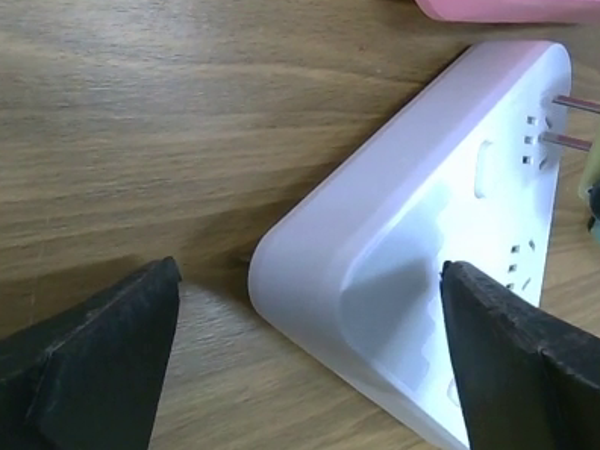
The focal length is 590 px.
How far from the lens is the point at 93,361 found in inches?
4.06

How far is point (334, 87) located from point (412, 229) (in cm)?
5.8

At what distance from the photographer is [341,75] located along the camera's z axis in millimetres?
181

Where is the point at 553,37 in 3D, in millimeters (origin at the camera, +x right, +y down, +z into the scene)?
(105, -78, 236)

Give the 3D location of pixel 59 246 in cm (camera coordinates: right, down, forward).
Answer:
(-5.7, 0.5, 14.5)

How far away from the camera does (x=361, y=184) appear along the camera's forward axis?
0.153 meters

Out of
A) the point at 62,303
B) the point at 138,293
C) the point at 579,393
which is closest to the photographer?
the point at 579,393

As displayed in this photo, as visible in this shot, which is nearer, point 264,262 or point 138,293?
point 138,293

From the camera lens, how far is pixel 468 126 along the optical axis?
0.526 ft

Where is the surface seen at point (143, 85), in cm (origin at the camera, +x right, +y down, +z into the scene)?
(-3.9, -3.5, 14.9)

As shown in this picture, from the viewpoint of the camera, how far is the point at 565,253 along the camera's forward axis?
0.885 feet

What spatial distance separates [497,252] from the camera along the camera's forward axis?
17.7cm

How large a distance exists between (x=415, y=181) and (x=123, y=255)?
76 mm

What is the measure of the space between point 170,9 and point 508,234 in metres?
0.117

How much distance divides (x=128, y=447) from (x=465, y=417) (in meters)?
0.071

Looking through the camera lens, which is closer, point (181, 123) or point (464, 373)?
point (464, 373)

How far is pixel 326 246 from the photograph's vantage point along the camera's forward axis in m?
0.137

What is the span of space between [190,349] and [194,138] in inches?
2.31

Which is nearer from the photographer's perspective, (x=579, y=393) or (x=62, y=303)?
(x=579, y=393)

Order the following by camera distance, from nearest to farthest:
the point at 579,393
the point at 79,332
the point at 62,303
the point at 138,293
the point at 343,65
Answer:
the point at 579,393
the point at 79,332
the point at 138,293
the point at 62,303
the point at 343,65

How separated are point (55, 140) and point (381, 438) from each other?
0.154 meters

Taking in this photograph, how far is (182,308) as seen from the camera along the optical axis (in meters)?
0.165

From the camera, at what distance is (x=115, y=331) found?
0.113m
